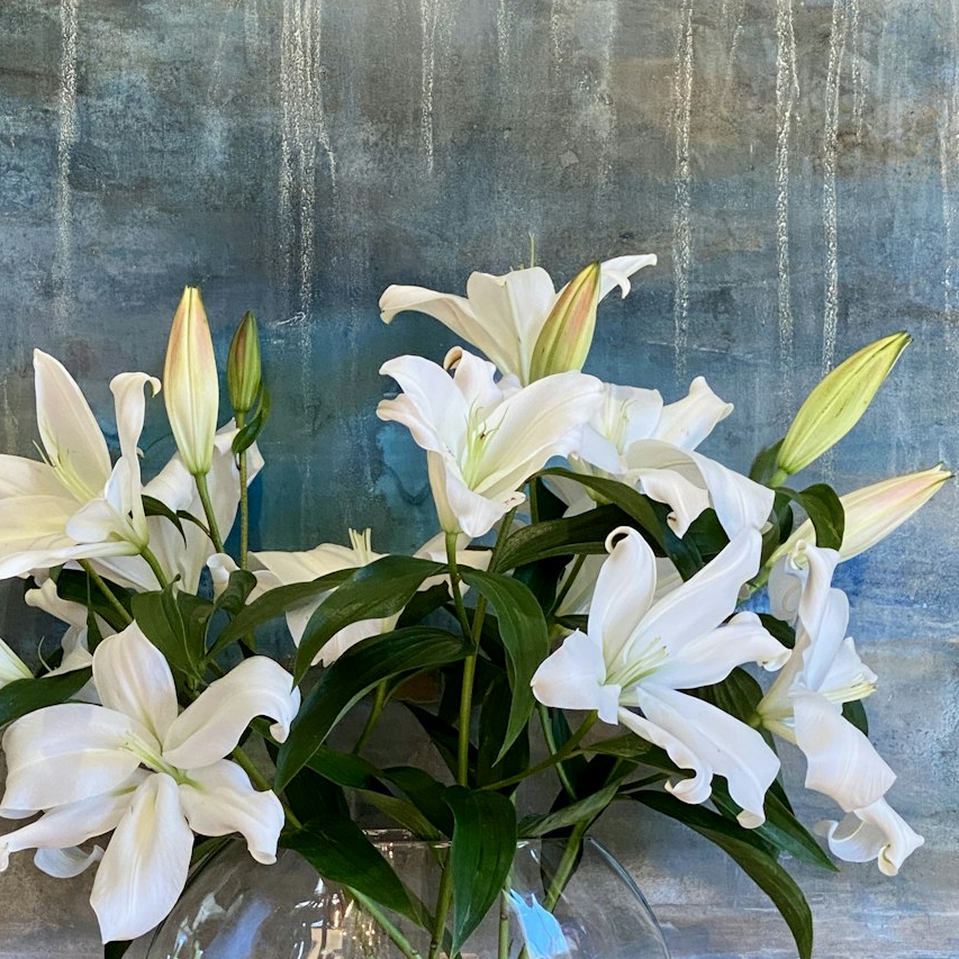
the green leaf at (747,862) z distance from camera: 1.22 meters.
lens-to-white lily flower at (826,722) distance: 1.13 meters.
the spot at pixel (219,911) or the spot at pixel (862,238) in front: The spot at pixel (219,911).
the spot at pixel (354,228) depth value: 1.41 meters.
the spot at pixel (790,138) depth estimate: 1.42 meters.
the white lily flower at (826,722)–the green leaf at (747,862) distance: 0.12 meters.
